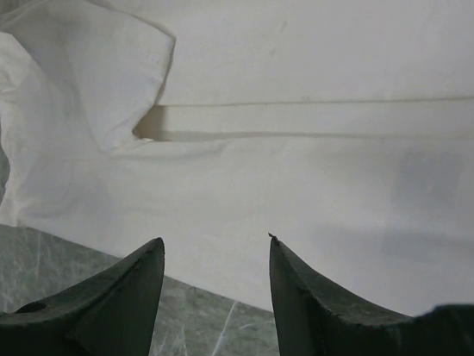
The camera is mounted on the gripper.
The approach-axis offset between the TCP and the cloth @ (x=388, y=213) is 4.1 cm.
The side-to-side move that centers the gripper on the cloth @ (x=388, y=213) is 9.8 cm to the right.
